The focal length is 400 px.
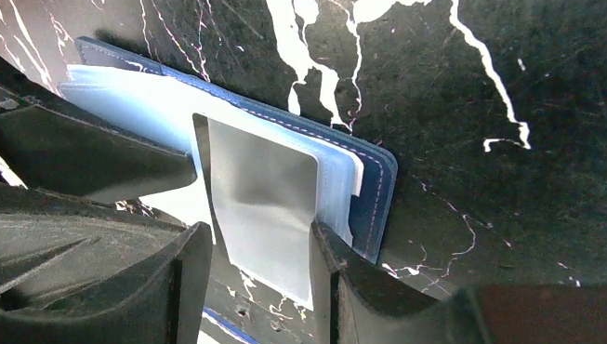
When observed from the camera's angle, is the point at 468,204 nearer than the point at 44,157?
Yes

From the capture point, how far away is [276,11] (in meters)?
0.114

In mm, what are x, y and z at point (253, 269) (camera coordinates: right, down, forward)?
(-24, 47, 192)

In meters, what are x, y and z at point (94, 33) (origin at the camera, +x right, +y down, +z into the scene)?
(-0.096, -0.063, 0.179)

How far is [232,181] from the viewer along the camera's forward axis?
0.524 ft

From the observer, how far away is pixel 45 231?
130mm

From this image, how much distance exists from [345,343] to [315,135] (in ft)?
0.226

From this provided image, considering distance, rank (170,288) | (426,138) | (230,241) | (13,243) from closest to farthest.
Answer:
(170,288)
(426,138)
(13,243)
(230,241)

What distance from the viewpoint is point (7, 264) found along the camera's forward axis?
13.3 centimetres

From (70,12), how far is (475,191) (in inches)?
7.37

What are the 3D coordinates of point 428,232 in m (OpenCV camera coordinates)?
(0.039, 0.019, 0.129)

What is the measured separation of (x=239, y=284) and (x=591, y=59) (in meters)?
0.221

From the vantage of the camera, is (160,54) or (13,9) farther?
(13,9)

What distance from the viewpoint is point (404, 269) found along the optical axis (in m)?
0.147

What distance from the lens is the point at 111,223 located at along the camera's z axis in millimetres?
135

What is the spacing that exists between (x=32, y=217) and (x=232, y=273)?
0.144 meters

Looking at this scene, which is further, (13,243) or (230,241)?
(230,241)

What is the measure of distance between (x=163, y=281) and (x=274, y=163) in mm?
64

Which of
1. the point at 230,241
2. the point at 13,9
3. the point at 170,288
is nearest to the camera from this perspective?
the point at 170,288

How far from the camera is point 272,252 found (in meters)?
0.174

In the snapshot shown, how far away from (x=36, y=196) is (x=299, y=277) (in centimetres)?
10.6

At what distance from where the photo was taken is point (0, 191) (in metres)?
0.119

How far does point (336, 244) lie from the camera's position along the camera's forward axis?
0.377 ft
